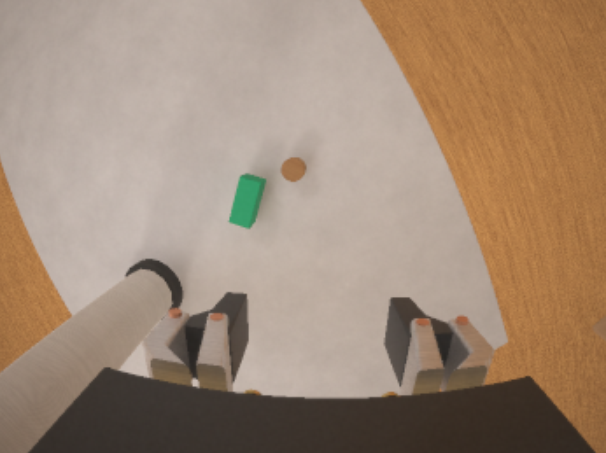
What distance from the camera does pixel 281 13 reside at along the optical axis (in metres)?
0.339

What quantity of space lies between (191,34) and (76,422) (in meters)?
0.425

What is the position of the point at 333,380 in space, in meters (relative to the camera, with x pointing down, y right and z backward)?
(0.232, 0.045, -0.461)

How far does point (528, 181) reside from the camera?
100.5cm

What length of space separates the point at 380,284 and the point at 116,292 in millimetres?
325

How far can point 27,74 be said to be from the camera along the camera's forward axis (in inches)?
14.98

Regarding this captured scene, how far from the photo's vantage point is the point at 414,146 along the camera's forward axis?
0.368 meters

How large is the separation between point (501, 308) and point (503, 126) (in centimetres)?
70.4

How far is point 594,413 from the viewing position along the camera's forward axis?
1286mm

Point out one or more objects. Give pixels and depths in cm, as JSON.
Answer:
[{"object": "cylinder", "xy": [293, 168], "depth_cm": 36.3}, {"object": "block", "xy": [247, 200], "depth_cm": 36.7}]

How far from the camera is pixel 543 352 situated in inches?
46.45

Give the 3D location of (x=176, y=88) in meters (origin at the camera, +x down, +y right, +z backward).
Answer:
(-0.172, -0.162, -0.373)

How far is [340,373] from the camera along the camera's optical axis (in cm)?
45.6

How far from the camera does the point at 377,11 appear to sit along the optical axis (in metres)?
0.908
